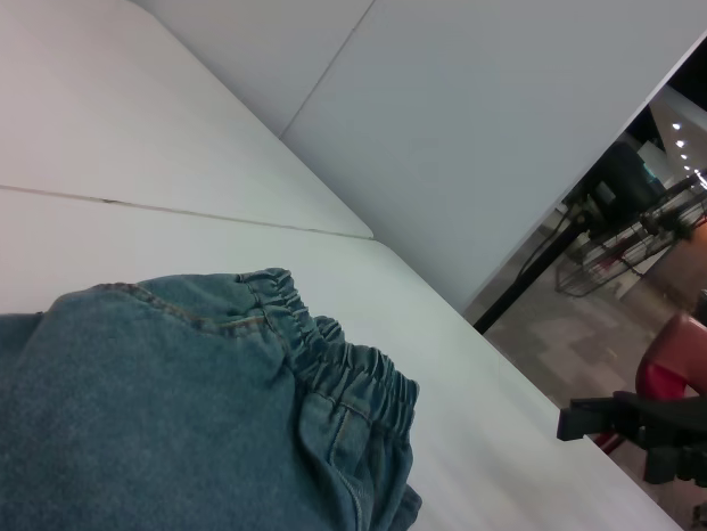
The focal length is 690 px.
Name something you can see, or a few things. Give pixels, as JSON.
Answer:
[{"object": "shorts", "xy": [162, 415]}, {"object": "waist", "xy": [354, 374]}]

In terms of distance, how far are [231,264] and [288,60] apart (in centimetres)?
57.1

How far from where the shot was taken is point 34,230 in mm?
428

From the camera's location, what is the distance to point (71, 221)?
0.463 m

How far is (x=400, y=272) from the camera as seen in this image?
2.815 ft

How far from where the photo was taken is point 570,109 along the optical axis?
864mm

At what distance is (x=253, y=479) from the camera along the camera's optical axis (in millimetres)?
322

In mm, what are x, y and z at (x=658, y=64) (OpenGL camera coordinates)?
(353, 233, -816)

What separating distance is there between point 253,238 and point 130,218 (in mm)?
143

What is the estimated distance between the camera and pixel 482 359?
0.782 metres

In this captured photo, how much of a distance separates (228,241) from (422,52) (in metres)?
0.481

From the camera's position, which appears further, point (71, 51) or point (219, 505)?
point (71, 51)

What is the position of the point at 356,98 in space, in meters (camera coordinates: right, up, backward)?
(0.005, 0.239, -0.996)

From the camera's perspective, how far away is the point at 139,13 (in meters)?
1.134

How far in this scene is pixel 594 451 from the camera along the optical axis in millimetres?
767

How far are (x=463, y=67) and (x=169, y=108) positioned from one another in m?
0.385

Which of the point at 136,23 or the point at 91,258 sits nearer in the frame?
the point at 91,258

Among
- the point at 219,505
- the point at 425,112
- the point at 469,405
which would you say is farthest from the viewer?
the point at 425,112
